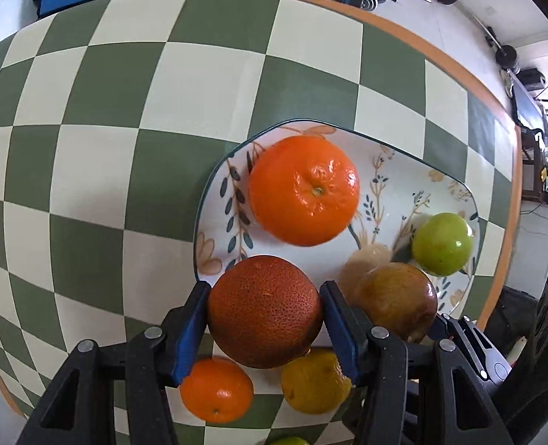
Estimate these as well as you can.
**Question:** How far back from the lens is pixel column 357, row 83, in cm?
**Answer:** It's roughly 17.0 cm from the lens.

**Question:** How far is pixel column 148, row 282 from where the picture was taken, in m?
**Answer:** Its depth is about 0.165 m.

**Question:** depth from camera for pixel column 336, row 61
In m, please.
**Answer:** 0.164 m.

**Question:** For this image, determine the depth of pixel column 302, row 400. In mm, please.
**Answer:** Depth: 152 mm.

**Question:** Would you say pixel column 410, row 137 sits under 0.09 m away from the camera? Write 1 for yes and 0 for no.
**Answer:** 0

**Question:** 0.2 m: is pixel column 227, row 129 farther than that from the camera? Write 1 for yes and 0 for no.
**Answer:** 0

